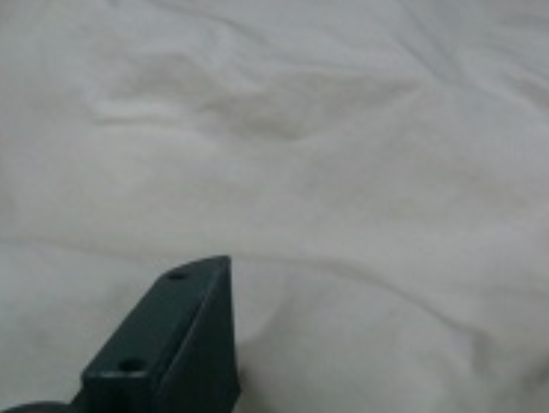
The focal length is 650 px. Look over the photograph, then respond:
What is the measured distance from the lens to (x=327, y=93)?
0.560 feet

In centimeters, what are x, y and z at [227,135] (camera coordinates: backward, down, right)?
(-17.1, -1.8, -1.1)

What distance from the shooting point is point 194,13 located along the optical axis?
0.20 meters

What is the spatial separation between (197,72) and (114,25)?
0.04 meters

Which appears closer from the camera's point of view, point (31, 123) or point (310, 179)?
point (310, 179)

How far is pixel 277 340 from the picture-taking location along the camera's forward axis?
4.61 inches

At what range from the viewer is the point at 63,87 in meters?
0.19

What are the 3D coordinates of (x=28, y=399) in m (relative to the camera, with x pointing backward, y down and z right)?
(-0.115, 0.034, -0.042)

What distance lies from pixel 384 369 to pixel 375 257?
0.04 meters

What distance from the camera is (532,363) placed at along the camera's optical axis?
10.9cm

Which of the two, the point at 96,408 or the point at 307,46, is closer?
the point at 96,408

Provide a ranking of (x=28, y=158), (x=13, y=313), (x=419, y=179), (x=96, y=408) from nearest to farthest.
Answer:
(x=96, y=408) < (x=13, y=313) < (x=419, y=179) < (x=28, y=158)

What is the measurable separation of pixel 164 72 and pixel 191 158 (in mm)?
29

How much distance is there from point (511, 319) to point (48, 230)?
0.345 ft

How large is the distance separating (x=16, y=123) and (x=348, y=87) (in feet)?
0.29

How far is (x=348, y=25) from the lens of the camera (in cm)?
19.2

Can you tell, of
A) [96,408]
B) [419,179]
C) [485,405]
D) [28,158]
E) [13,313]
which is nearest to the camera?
[96,408]

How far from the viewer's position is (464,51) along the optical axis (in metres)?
0.18

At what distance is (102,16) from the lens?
0.20 meters

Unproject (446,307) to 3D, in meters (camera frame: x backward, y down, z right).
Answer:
(-0.123, 0.020, 0.034)

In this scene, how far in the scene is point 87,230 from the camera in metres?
0.15

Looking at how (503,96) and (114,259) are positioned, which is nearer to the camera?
(114,259)

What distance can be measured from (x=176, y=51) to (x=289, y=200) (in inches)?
2.27
